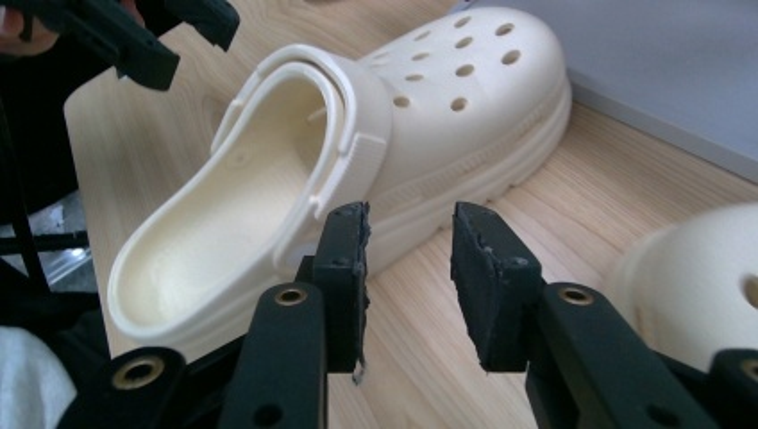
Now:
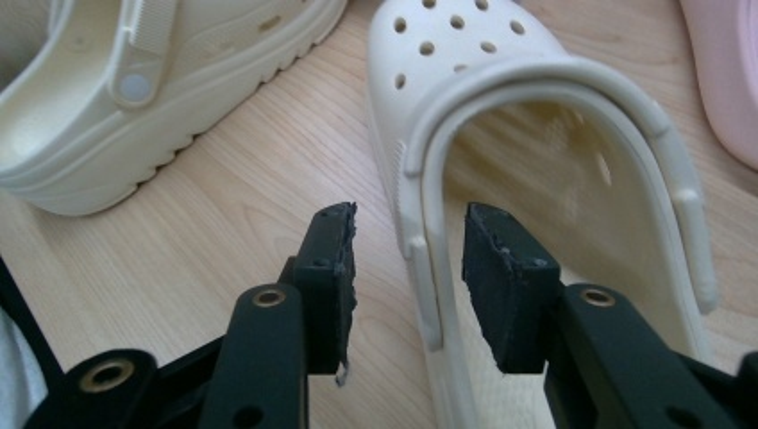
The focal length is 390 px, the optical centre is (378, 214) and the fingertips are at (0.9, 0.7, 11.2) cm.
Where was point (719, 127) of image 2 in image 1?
out of view
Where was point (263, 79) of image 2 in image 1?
[442, 225]
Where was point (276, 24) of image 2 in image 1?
[477, 168]
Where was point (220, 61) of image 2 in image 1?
[403, 213]
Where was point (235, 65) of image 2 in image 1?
[421, 213]
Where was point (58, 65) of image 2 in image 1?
[211, 186]
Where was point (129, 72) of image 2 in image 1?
[302, 242]
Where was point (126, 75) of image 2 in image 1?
[297, 246]
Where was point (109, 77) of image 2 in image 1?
[278, 247]
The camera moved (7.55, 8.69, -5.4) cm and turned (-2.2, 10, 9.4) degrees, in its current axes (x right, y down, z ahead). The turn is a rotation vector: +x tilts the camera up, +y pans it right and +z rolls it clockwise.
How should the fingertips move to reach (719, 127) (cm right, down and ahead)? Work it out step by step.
In image 1: out of view, so can't triangulate
Depth by eye ≈ 18.9 cm
Right of the camera ≈ 16.7 cm
Down from the camera ≈ -4.2 cm
From the fingertips = (right, down, depth) - fingertips = (16.7, -4.2, 18.9) - (0.9, 0.7, 11.2) = (15.8, -4.9, 7.7) cm
Would the fingertips close on that exact spot? no
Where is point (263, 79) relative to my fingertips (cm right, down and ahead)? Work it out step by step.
In image 1: (442, 225)
Lens distortion: small
With the camera's turn undone = (442, 225) rotated by (2.2, -10, -9.4) degrees = (373, 205)
Parallax in y = 205 - 79 = 126 px
Pixels from centre = 205 - 214 = -9 px
Depth = (focal length × move down - pixels from centre × move ahead) / parallax = (390 × 8.69 - (-9) × (-5.4)) / 126 = (3389.1 - 48.6) / 126 = 3340.5 / 126 = 26.5 cm
Right of the camera = (x - centre x) × depth / focal length = (263 - 378) × 26.5 / 390 = -7.8 cm
Down from the camera = (y - centre y) × depth / focal length = (79 - 214) × 26.5 / 390 = -9.2 cm
From the fingertips = (right, down, depth) - fingertips = (-7.8, -9.2, 26.5) - (0.9, 0.7, 11.2) = (-8.7, -9.9, 15.3) cm
Would the fingertips close on that exact spot? no
